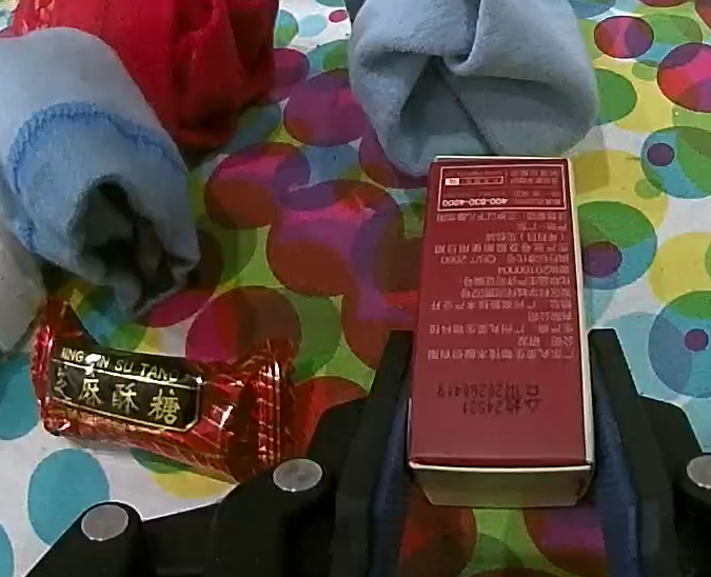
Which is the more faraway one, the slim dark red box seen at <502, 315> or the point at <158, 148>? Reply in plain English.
The point at <158, 148> sits farther back.
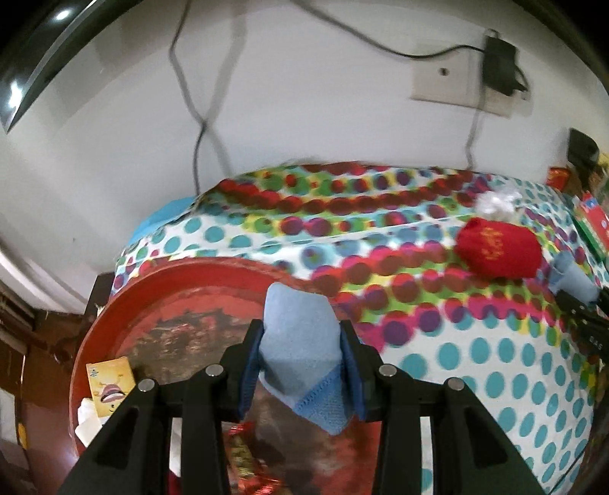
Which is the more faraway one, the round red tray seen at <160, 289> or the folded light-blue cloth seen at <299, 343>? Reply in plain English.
The round red tray sits farther back.
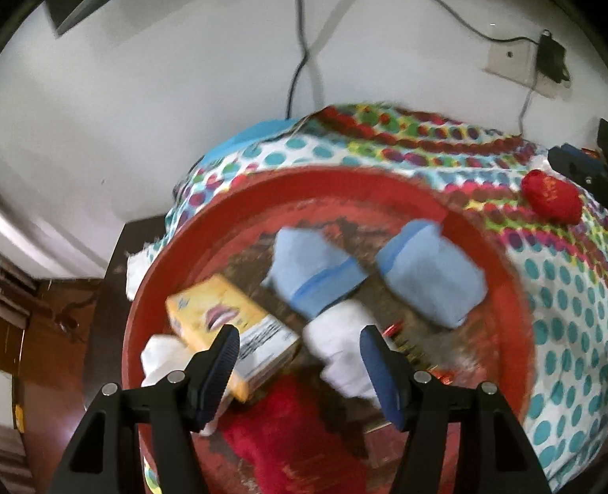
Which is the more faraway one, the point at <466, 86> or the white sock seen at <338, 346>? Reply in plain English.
The point at <466, 86> sits farther back.
